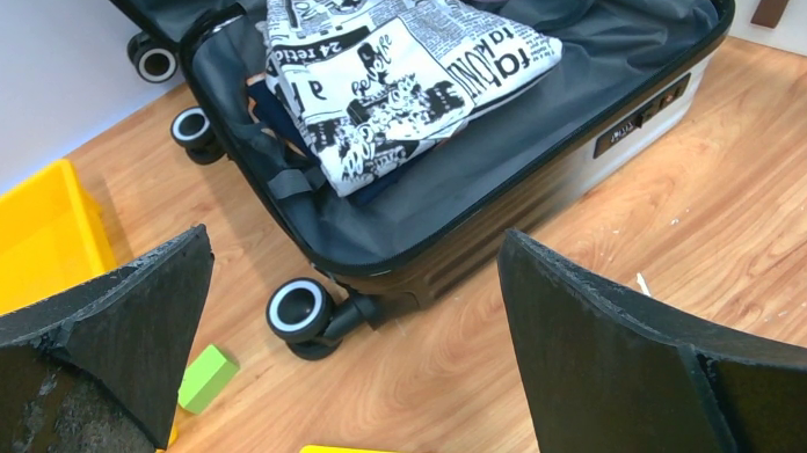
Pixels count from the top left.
Toward the newspaper-print cloth at pixel (392, 64), the green block at pixel (211, 371) must move in the image in this vertical direction: up.
The green block at pixel (211, 371) sits, compared with the newspaper-print cloth at pixel (392, 64), to the left in the photo.
